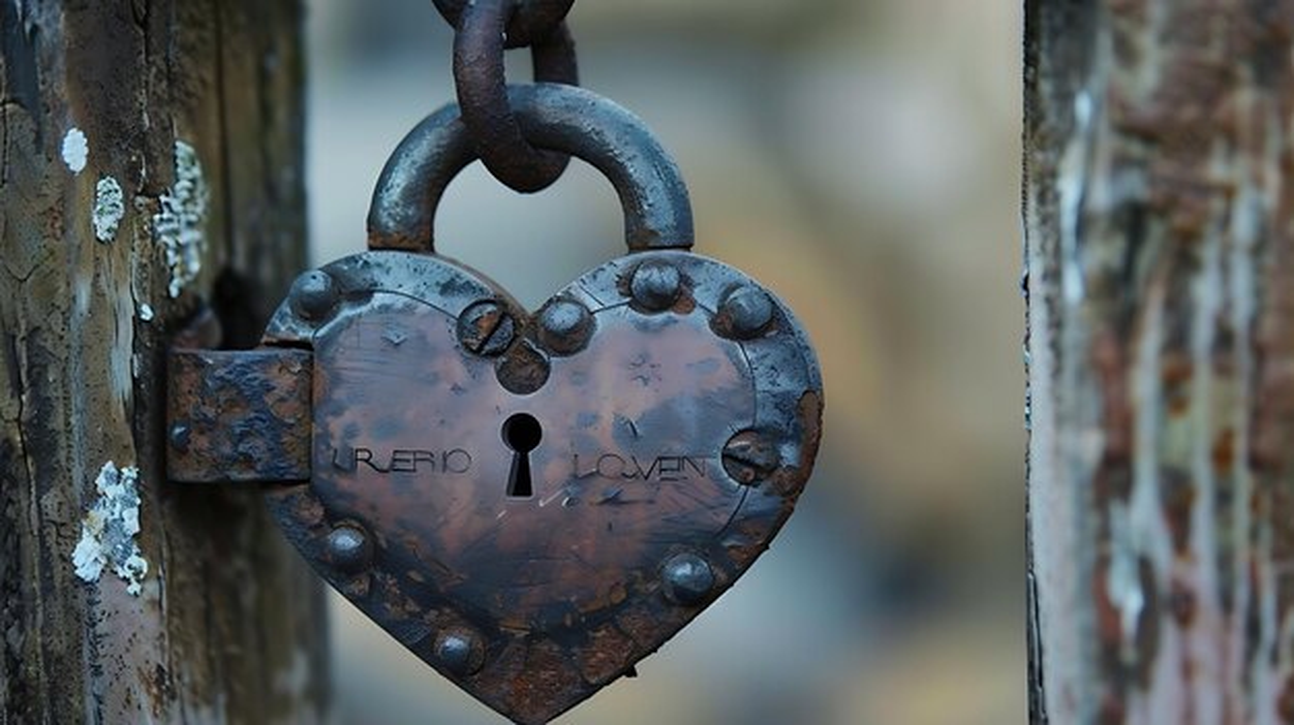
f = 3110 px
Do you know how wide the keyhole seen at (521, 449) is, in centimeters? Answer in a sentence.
A grasp on the keyhole seen at (521, 449) requires a jaw opening of about 0.5 cm.
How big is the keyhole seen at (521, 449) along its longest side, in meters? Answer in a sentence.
A ruler laid along the keyhole seen at (521, 449) would read about 0.012 m.
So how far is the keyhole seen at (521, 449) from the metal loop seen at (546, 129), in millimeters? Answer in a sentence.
The direct distance between the keyhole seen at (521, 449) and the metal loop seen at (546, 129) works out to 48 mm.
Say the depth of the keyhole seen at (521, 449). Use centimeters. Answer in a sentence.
The keyhole seen at (521, 449) is at a depth of 46.2 cm.
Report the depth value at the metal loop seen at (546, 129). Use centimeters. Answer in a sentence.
The range from the camera to the metal loop seen at (546, 129) is 46.2 cm.
